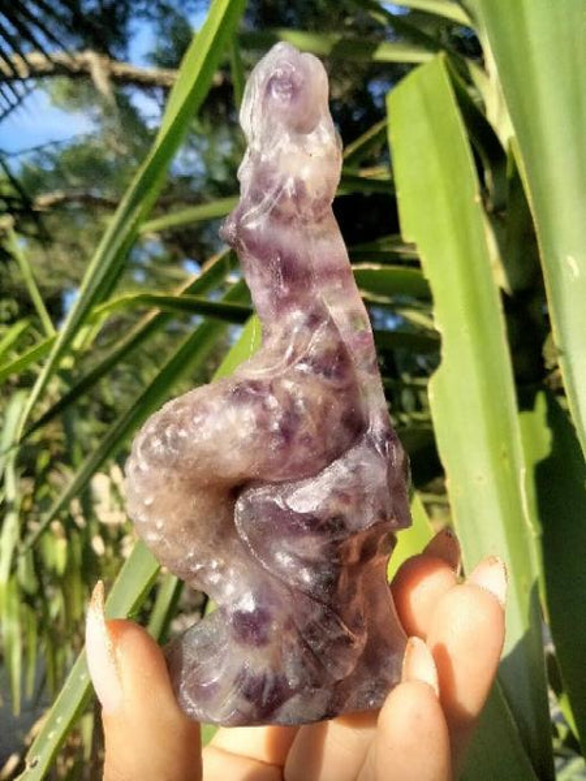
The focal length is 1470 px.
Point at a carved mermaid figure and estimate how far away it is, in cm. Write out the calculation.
Pixel: (283, 449)
Edges: (278, 720), (293, 48)
Size in the image = √((293 − 278)² + (720 − 48)²) = 672 px
Actual size ≈ 13.0 cm
Distance = focal length × actual size / size in the image = 1470 × 13.0 / 672 = 28.4 cm
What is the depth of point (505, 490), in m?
0.368
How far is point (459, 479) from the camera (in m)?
0.377
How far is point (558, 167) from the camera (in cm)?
34.5
